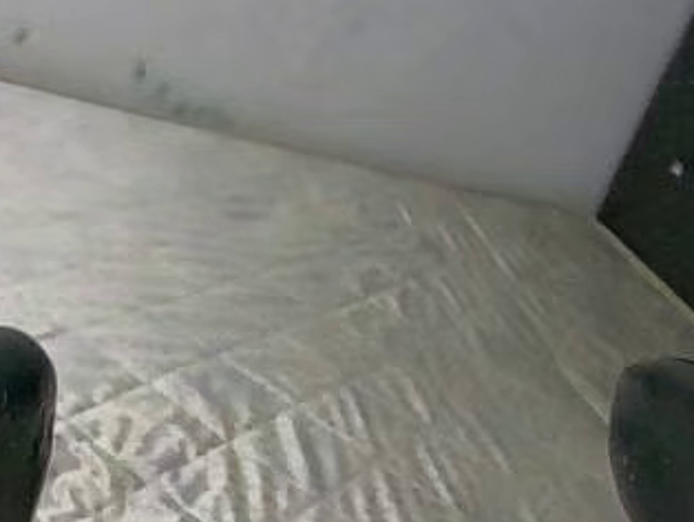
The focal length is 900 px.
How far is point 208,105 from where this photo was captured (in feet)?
4.68

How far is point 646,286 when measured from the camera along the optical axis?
140.5 cm

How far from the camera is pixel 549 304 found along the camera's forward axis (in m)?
1.23

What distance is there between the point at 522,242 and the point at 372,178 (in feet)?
0.84

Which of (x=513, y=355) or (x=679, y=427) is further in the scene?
(x=513, y=355)

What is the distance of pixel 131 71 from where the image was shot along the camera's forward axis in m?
1.38

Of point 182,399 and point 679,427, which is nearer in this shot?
point 679,427

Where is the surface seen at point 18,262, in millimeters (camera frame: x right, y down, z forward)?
(-331, 1, 879)

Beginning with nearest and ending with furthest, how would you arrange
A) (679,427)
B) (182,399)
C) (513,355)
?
(679,427) → (182,399) → (513,355)

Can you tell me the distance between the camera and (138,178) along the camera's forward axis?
1.16m

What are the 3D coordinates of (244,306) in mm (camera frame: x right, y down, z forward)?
(-111, 48, 949)

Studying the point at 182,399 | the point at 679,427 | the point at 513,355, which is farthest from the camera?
the point at 513,355

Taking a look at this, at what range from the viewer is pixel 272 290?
100.1 centimetres

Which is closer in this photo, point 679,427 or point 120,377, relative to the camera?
point 679,427

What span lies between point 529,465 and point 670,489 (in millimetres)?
795

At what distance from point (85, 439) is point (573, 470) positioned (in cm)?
47.3

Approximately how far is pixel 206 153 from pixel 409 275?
1.222 feet

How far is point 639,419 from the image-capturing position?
9.9 cm

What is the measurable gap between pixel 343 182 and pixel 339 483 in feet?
2.38

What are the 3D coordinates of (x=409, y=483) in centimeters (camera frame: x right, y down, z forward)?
(5.3, 19.1, 76.5)

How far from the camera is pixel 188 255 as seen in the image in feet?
3.33

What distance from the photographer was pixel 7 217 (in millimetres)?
955

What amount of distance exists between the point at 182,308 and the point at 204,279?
0.248 ft
